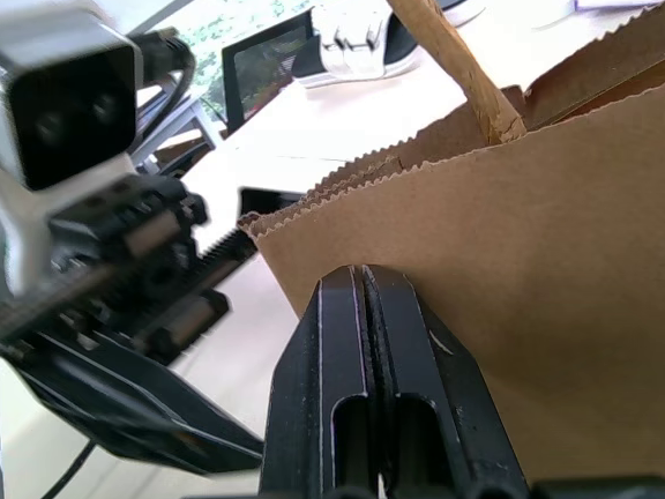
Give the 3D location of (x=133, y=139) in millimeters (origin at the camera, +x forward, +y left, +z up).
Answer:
(143, 64, 35)

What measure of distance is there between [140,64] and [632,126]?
124 mm

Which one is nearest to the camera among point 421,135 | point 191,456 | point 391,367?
point 391,367

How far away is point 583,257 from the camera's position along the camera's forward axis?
0.258 feet

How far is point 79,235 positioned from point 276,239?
0.066 m

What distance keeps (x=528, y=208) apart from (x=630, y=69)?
0.061 m

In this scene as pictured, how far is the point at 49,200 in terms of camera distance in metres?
0.139

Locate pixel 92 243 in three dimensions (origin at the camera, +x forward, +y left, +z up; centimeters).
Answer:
(12.9, 6.9, 0.2)

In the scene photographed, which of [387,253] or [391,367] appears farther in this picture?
[387,253]

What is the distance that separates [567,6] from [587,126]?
426 millimetres

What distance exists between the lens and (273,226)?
108mm

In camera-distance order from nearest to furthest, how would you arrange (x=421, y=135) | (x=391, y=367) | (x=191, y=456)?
(x=391, y=367) → (x=191, y=456) → (x=421, y=135)

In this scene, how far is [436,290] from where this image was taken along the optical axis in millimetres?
94

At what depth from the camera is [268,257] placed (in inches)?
4.30

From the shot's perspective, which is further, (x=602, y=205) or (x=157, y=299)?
(x=157, y=299)

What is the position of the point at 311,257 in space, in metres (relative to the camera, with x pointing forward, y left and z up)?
(0.107, 0.005, -0.002)

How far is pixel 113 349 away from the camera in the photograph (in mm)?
112

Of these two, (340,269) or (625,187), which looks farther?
(340,269)

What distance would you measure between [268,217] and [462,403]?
0.067 metres

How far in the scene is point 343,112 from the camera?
506mm

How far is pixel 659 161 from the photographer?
69 mm

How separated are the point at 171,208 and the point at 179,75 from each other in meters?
0.049

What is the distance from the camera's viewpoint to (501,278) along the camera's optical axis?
0.086 meters
